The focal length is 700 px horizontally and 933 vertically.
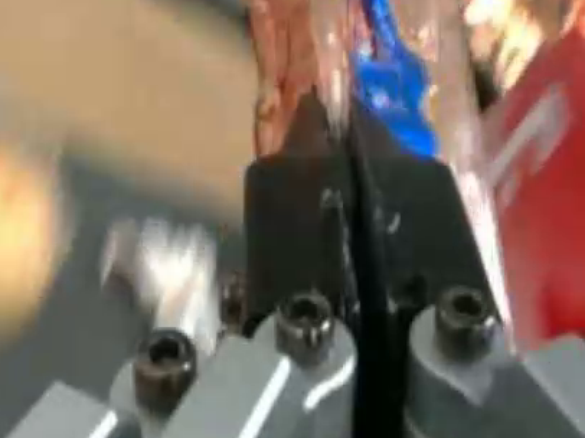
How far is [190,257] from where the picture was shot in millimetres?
450

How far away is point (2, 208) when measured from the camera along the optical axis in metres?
0.318

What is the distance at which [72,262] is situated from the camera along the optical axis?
1.367 ft

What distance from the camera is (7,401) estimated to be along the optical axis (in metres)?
0.330

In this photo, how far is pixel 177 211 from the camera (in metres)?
0.534

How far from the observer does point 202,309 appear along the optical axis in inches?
16.75

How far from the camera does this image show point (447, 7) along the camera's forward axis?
18.5 cm

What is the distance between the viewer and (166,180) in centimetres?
54.8
